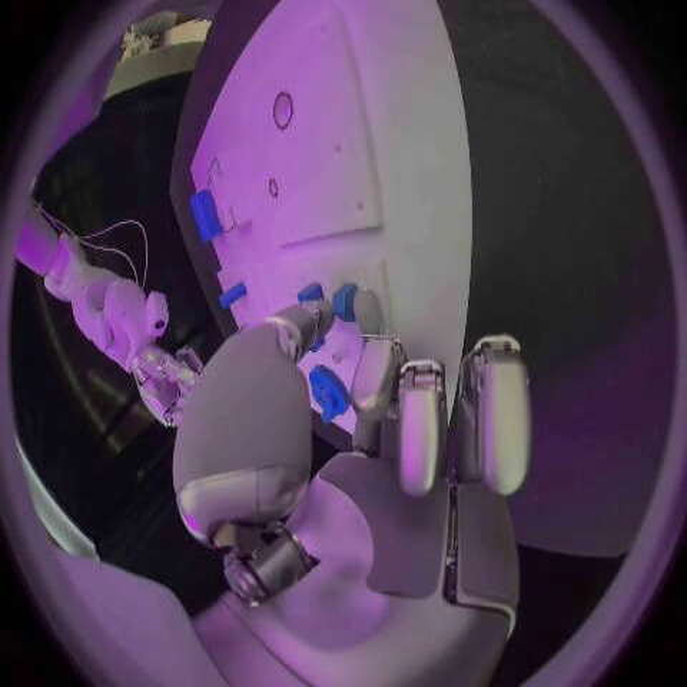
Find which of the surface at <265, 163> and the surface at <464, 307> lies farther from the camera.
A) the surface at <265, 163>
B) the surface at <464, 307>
A
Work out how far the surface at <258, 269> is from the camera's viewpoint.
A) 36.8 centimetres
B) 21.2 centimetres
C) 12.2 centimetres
B
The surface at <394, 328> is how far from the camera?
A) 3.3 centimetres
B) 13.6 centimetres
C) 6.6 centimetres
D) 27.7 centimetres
B
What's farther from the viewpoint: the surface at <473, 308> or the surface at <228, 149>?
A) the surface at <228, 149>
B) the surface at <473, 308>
A
